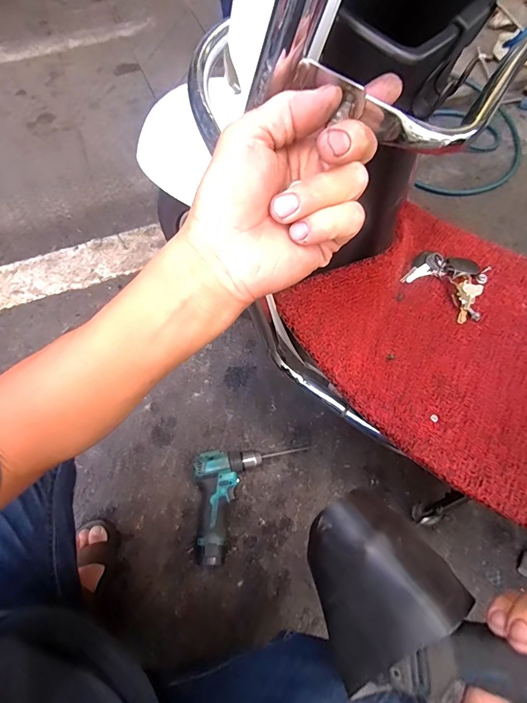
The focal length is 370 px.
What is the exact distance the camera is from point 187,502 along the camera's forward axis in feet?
2.491

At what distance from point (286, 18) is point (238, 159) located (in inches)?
2.91

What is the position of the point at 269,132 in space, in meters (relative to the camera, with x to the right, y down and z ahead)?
(0.003, -0.118, 0.202)

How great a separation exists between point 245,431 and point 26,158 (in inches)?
47.07

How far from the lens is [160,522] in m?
0.746

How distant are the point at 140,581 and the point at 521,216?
4.367 feet

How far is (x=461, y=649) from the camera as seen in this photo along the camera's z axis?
27.2 cm

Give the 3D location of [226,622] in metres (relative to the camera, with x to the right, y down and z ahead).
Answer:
(-0.060, 0.447, 0.618)

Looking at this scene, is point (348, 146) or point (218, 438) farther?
point (218, 438)

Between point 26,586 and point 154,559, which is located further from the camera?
point 154,559

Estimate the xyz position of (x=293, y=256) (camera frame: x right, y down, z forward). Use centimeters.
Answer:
(1.7, -5.5, 21.7)

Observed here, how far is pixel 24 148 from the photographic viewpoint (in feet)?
4.265

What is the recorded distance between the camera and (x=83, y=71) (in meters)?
1.482

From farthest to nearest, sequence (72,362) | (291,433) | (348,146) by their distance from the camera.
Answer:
(291,433) → (72,362) → (348,146)

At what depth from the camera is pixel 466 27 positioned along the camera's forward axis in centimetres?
24.7

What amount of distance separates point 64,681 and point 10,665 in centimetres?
5.3

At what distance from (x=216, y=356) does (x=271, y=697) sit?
0.652 m

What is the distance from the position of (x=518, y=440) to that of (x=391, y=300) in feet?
0.872

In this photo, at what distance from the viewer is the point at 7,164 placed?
1.259 metres

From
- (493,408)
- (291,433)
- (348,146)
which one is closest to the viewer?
(348,146)

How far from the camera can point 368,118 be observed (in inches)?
9.03

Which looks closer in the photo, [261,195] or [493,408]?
[261,195]

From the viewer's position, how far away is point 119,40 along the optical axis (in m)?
1.581
